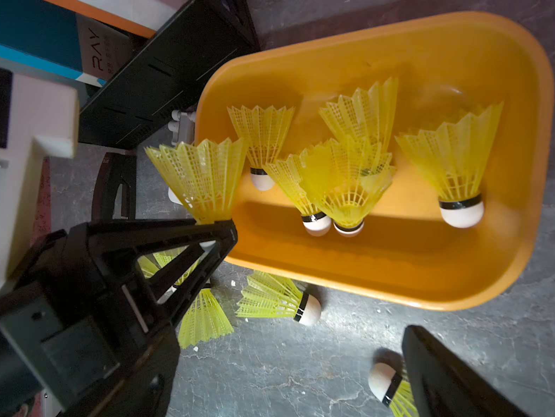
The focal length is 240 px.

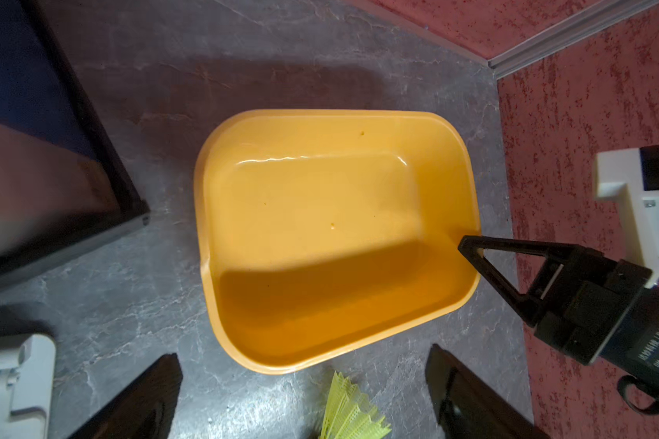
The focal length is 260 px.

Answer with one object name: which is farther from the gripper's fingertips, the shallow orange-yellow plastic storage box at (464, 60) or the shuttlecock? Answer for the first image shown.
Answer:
The shallow orange-yellow plastic storage box
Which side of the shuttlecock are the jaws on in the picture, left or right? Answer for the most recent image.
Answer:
Left
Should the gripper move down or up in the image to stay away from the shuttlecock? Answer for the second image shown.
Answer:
Up
